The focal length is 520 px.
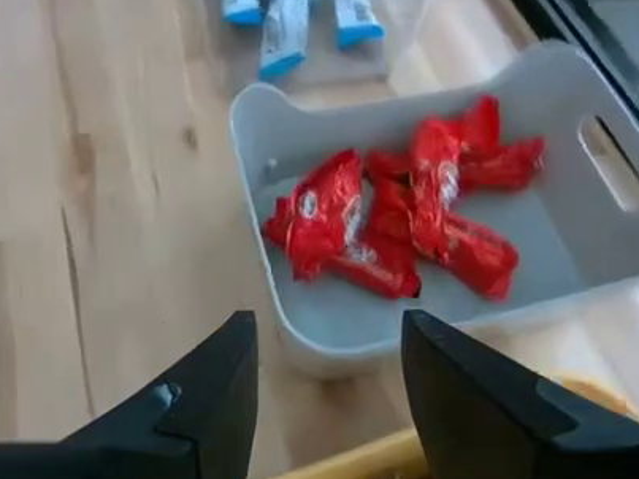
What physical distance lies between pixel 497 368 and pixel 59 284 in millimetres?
258

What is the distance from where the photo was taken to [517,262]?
0.30 m

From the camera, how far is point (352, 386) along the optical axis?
0.869ft

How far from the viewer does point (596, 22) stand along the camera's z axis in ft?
1.31

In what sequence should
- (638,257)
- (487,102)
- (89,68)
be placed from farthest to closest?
1. (89,68)
2. (487,102)
3. (638,257)

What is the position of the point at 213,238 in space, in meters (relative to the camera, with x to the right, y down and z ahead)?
(-0.062, 0.000, 0.297)

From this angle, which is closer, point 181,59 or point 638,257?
point 638,257

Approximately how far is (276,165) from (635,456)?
267 millimetres

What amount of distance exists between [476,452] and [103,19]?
398mm

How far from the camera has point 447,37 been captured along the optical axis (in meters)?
0.40

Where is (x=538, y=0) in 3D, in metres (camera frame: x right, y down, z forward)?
(0.168, -0.184, 0.408)

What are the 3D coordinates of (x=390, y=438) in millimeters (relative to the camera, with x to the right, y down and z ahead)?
(24, 69, 178)

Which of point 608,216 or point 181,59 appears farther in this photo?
point 181,59

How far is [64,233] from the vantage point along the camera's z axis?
11.37 inches

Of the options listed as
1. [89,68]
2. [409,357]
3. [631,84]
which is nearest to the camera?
[409,357]

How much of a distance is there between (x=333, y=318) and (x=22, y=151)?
21.8 centimetres

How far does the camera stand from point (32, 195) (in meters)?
0.30

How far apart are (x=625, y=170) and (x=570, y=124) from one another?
0.04 metres

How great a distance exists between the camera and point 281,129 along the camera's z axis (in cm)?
27.7

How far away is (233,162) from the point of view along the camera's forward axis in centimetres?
32.4

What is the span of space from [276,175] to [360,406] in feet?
0.46

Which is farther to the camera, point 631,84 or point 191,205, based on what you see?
point 631,84

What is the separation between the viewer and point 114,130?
327 mm
